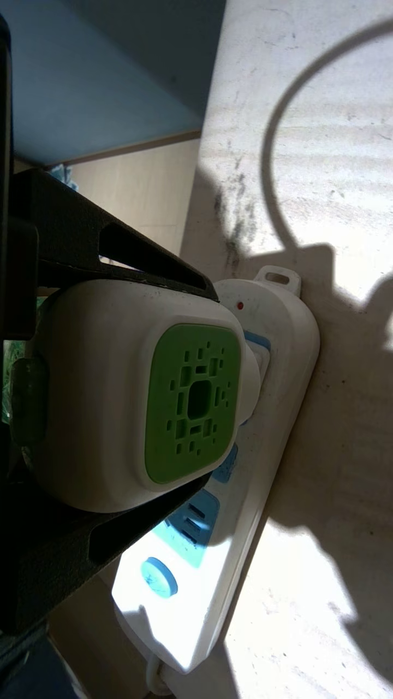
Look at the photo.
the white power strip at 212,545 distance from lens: 5.7 inches
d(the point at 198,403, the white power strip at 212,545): 3.5 inches
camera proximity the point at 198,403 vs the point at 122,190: The point at 198,403
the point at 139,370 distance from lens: 2.8 inches
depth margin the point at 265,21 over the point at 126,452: 3.7 inches
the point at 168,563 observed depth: 6.2 inches
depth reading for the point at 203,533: 5.8 inches
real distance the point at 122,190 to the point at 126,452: 49.6 inches
